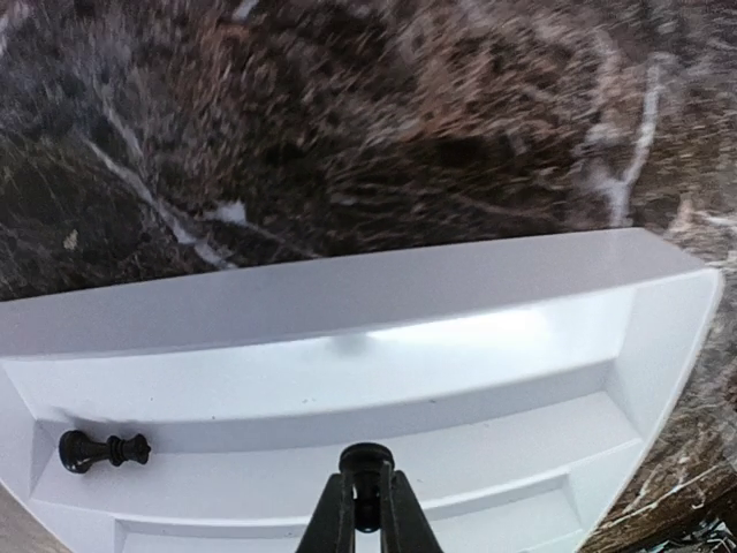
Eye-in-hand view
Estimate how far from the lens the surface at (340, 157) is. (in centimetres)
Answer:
Close to 9.9 centimetres.
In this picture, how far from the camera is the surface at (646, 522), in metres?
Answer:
It's 0.273 metres away.
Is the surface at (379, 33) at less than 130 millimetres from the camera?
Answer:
Yes.
